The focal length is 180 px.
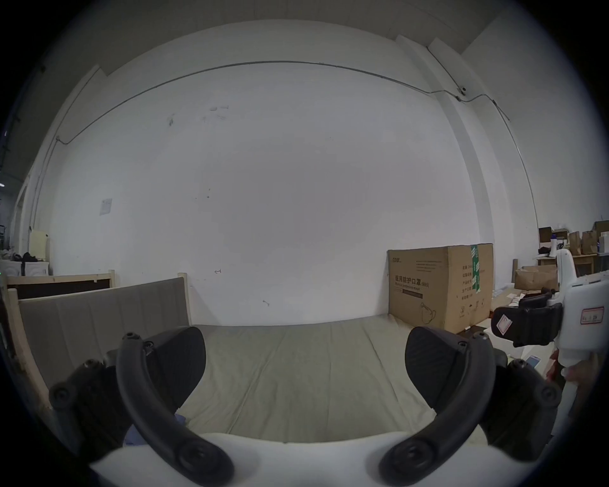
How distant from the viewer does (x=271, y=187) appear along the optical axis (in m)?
1.243

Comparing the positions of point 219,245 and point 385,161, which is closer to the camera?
point 219,245

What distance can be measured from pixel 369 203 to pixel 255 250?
0.914 meters

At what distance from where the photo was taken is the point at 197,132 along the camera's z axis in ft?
3.977

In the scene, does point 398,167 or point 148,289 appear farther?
point 398,167

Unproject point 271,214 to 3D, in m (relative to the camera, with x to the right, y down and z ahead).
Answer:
(-0.234, -0.205, 1.229)

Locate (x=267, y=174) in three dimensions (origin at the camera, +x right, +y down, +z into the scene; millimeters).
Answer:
(-271, -513, 1247)

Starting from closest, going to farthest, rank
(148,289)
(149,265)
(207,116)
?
(148,289) < (149,265) < (207,116)

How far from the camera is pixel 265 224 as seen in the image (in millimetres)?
1220

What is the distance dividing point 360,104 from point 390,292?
1773mm

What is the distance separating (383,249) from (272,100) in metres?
1.625

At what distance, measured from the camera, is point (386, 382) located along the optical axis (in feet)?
1.560

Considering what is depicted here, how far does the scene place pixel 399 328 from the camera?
3.035 ft

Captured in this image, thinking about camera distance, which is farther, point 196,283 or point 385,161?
point 385,161

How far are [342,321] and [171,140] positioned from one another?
6.950 feet

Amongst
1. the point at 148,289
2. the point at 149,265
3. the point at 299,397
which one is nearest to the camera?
the point at 299,397

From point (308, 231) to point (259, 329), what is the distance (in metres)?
0.742

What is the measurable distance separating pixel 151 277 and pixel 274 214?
3.690ft

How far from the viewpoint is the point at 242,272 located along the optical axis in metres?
1.178

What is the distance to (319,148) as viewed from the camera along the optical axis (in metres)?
1.302

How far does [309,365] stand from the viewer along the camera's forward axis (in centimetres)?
66.2

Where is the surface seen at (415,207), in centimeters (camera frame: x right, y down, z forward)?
(96.5, -32.3, 135.8)

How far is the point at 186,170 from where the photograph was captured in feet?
3.882
